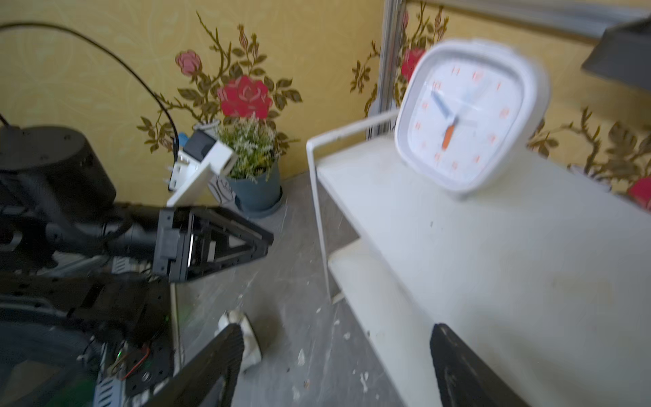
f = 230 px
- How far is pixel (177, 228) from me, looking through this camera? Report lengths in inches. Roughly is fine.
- 9 in.
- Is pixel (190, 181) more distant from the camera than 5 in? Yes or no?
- Yes.
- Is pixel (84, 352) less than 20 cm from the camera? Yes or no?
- No.
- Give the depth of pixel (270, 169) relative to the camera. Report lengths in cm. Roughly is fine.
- 55 cm.
